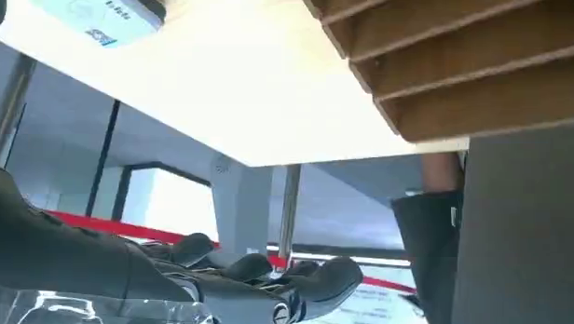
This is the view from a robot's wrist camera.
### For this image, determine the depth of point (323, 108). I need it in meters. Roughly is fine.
0.51 meters

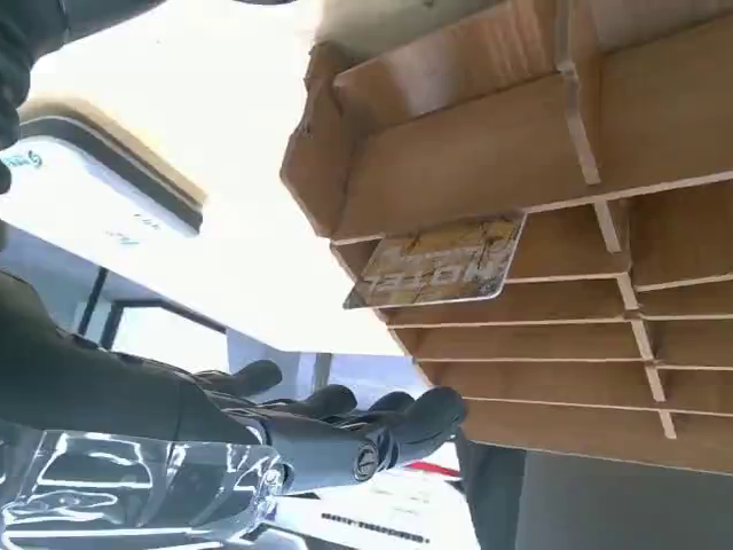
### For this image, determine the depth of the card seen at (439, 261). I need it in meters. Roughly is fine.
0.15 meters

